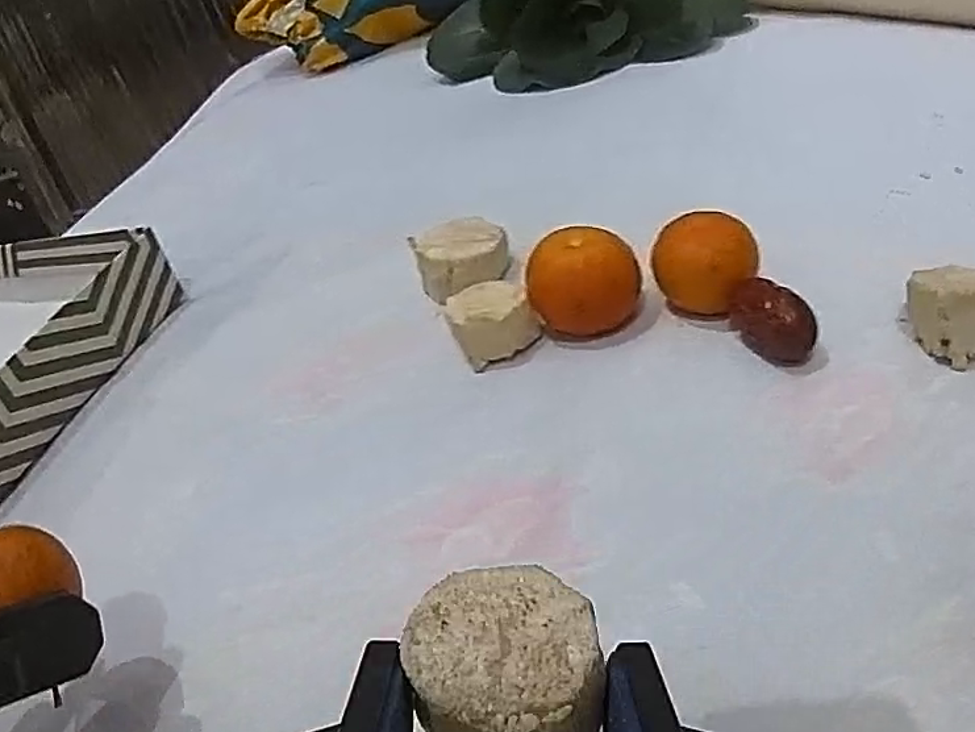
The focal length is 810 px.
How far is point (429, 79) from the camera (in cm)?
45.0
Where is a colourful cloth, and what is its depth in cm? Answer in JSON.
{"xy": [357, 7], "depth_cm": 49.5}
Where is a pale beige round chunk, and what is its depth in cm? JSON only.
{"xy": [503, 648], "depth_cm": 11.3}
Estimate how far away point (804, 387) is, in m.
0.20
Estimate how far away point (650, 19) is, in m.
0.39
